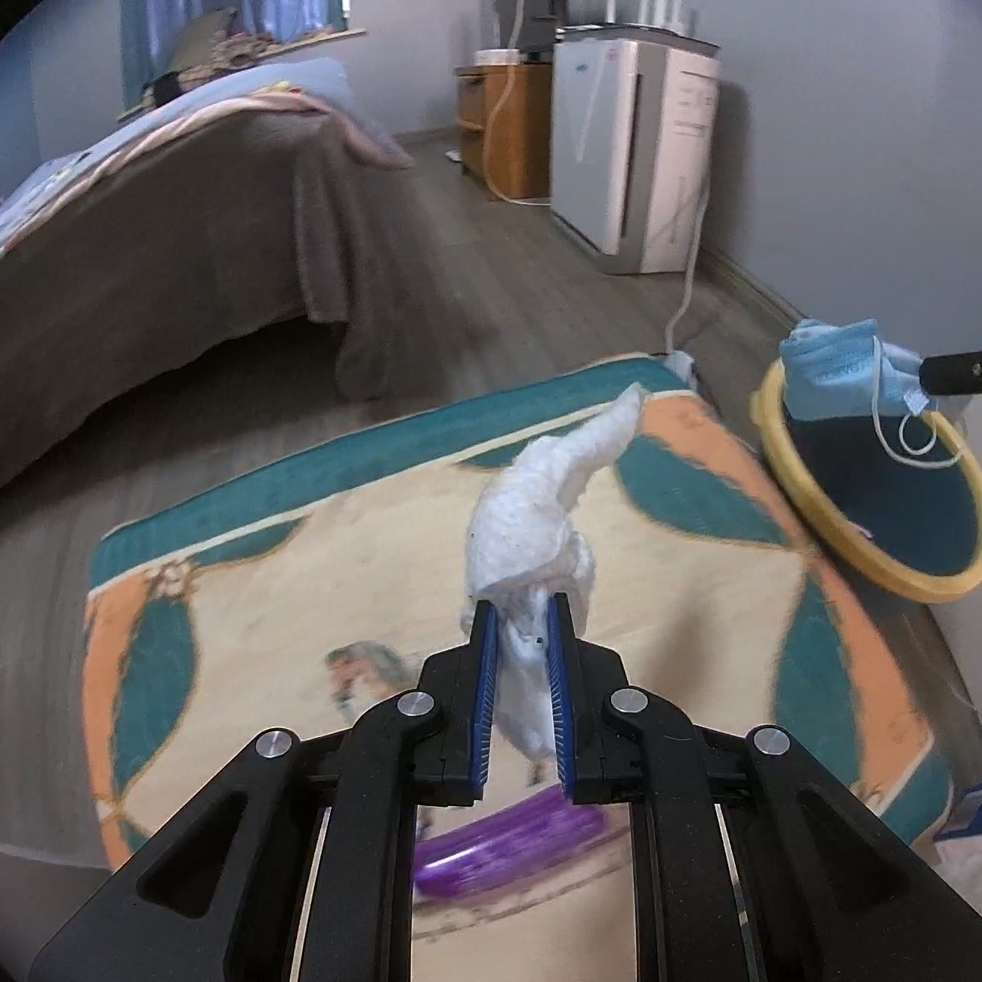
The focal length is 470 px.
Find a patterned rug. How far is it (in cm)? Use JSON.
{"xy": [297, 581], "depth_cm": 25.9}
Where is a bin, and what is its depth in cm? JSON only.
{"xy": [773, 437], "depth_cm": 29.3}
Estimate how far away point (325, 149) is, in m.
0.435
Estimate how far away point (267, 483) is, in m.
0.292
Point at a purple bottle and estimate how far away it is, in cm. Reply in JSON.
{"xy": [501, 850], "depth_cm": 15.4}
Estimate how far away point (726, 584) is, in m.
0.255
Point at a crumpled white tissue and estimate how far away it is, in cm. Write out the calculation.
Pixel: (548, 498)
Edge pixels: (464, 553), (593, 585)
Apparent size = sqrt((593 - 464)**2 + (585 - 553)**2) = 133 px
Physical size ~ 3.6 cm
Depth = focal length * physical size / apparent size = 470 * 3.6 / 133 = 12.7 cm
